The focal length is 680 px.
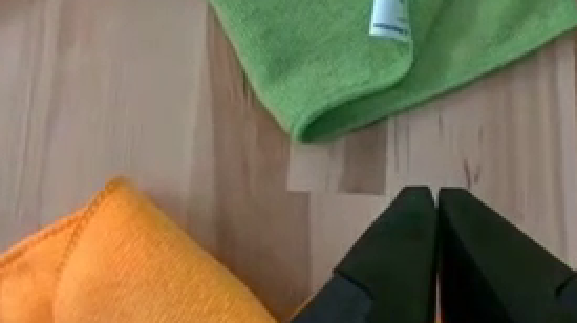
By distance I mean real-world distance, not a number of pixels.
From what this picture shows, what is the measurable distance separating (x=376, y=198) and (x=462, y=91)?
0.064 meters

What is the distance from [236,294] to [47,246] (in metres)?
0.093

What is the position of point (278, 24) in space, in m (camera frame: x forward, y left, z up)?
(0.313, 0.004, 0.064)

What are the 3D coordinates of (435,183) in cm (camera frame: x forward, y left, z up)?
(30.4, -6.7, -1.0)

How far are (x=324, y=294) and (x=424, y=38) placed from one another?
25.2 centimetres

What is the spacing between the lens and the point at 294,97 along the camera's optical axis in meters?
0.304

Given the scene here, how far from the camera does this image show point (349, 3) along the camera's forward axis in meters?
0.312

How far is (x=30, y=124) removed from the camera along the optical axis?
0.330 metres

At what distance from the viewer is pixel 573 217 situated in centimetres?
29.5

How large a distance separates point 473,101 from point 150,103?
15.0 cm

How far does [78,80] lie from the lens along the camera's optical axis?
1.086 feet

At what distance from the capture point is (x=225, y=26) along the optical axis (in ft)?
1.040

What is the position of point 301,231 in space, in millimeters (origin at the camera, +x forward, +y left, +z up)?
(308, -7, -31)

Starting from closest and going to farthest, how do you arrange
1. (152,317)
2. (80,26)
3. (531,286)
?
(531,286) < (152,317) < (80,26)

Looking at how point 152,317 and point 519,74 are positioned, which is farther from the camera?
point 519,74

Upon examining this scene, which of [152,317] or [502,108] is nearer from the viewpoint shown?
[152,317]

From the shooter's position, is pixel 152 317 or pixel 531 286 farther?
pixel 152 317

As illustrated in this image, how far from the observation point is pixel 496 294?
0.224 feet

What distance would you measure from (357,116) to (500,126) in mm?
66

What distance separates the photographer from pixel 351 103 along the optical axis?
0.307 m

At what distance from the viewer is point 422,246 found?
3.15 inches

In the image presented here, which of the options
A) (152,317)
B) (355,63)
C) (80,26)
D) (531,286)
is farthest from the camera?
(80,26)

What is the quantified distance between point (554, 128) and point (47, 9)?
0.248m
